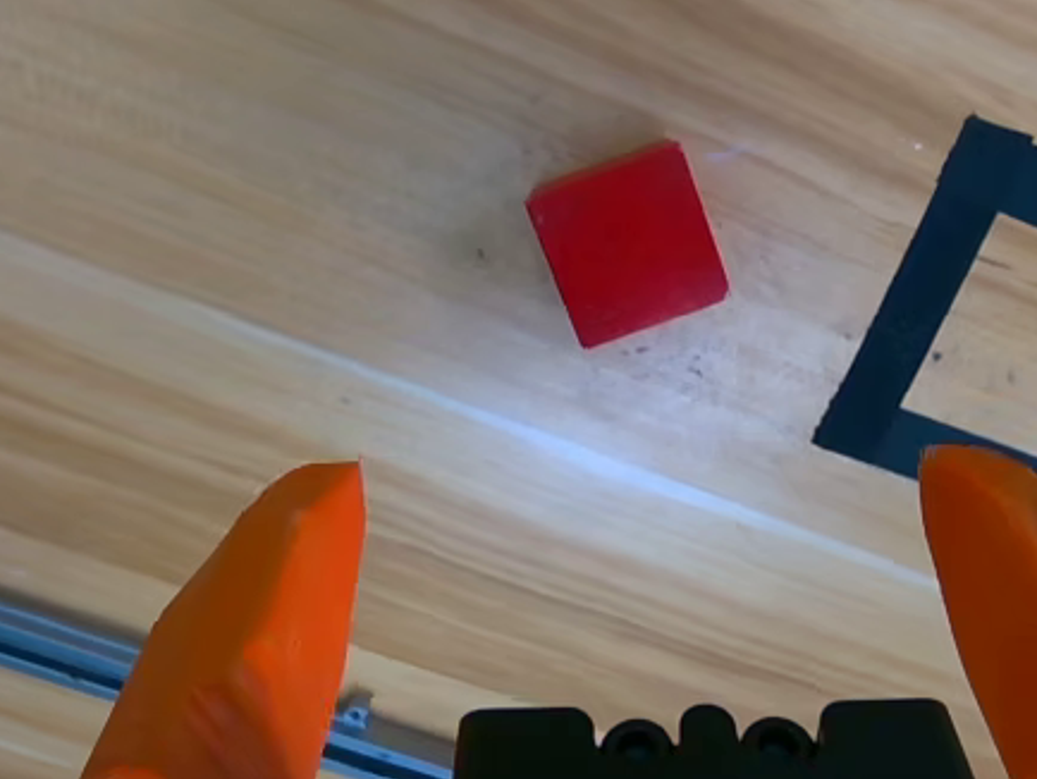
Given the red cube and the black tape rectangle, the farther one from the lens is the black tape rectangle.
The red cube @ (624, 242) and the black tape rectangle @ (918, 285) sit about 98 millimeters from each other.
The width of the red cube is 40 millimeters.
